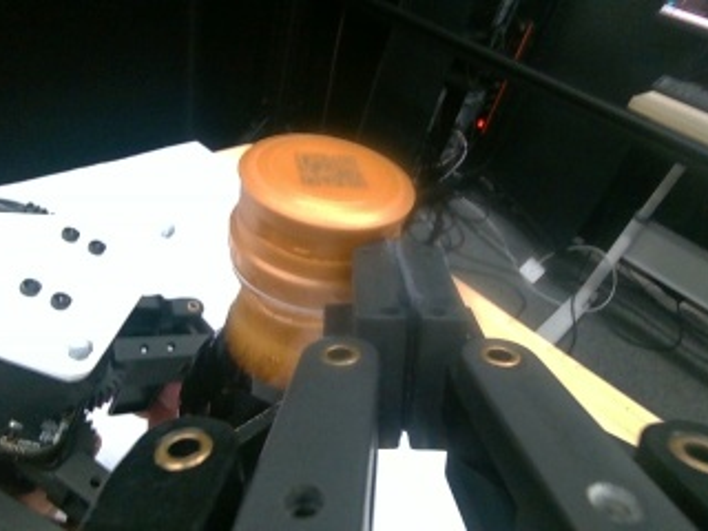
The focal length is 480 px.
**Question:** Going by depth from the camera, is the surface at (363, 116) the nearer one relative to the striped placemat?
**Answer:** Striped placemat not found.

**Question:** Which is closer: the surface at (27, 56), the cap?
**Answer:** cap

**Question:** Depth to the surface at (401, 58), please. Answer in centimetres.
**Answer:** 135.6

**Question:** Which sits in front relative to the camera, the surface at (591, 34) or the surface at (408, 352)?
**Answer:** surface at (408, 352)

